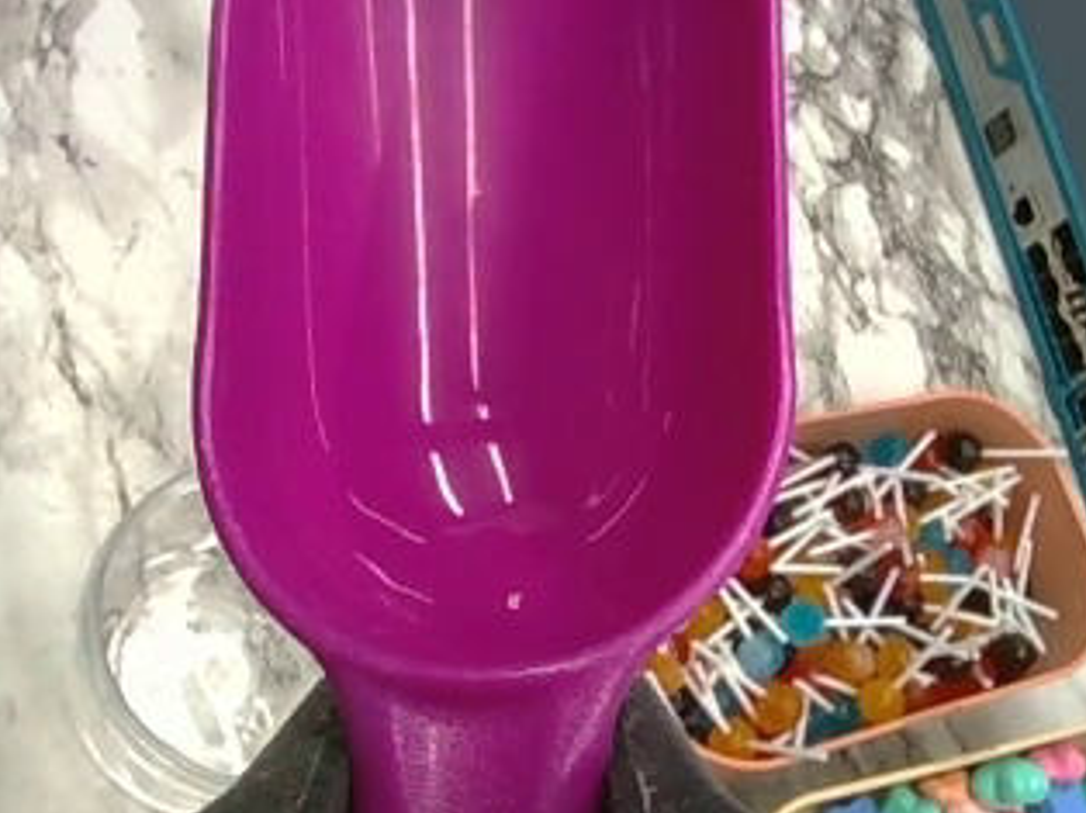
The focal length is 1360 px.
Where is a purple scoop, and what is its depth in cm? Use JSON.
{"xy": [496, 382], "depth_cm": 15.0}
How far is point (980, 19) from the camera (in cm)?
55.8
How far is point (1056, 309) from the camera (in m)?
0.536
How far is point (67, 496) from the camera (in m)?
0.371
